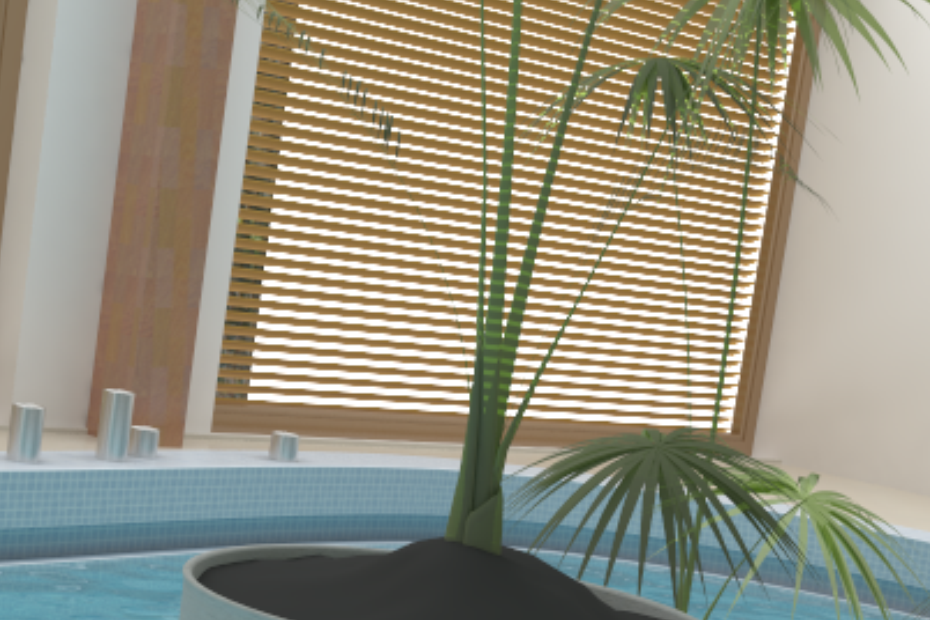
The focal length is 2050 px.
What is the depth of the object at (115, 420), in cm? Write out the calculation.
Opposite edges: (117, 388), (110, 461)
True span ≈ 27.1 cm
Apparent span = √((117 − 110)² + (461 − 388)²) = 73 px
Depth = focal length × true span ÷ apparent span = 2050 × 27.1 ÷ 73 = 761.0 cm
